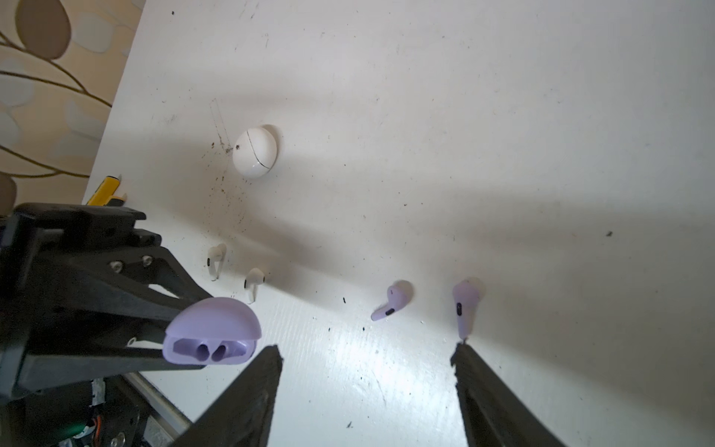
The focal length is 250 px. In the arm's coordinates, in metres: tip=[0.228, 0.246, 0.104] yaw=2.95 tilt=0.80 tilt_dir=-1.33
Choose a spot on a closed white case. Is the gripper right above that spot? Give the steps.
Closed white case: pixel (254, 152)
Going straight down, the gripper lands at: (416, 322)
Offset right in the picture ~ -0.146 m
Offset up in the picture ~ 0.142 m
Picture right, in the arm's axes = (cos(yaw), sin(yaw)) = (cos(2.95), sin(2.95)) = (-0.982, 0.190)
Picture up, in the arm's axes = (-sin(yaw), cos(yaw)) = (-0.190, -0.982)
Move = offset right * picture right + offset up * picture up = -0.146 * (-0.982, 0.190) + 0.142 * (-0.190, -0.982) = (0.116, -0.167) m
Goal = tip + move = (0.228, 0.246) + (0.116, -0.167) = (0.344, 0.079) m
Distance to move = sqrt(0.116**2 + (-0.167)**2) = 0.203 m
Lined up (within 0.02 m)? 0.203 >= 0.02, so no
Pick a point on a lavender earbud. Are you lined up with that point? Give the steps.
Lavender earbud: pixel (466, 306)
Going straight down, the gripper lands at: (416, 322)
Offset right in the picture ~ 0.034 m
Offset up in the picture ~ 0.011 m
Picture right, in the arm's axes = (cos(yaw), sin(yaw)) = (cos(2.95), sin(2.95)) = (-0.982, 0.190)
Picture up, in the arm's axes = (-sin(yaw), cos(yaw)) = (-0.190, -0.982)
Move = offset right * picture right + offset up * picture up = 0.034 * (-0.982, 0.190) + 0.011 * (-0.190, -0.982) = (-0.035, -0.004) m
Goal = tip + move = (0.228, 0.246) + (-0.035, -0.004) = (0.193, 0.242) m
Distance to move = sqrt((-0.035)**2 + (-0.004)**2) = 0.035 m
Lined up (within 0.02 m)? 0.035 >= 0.02, so no
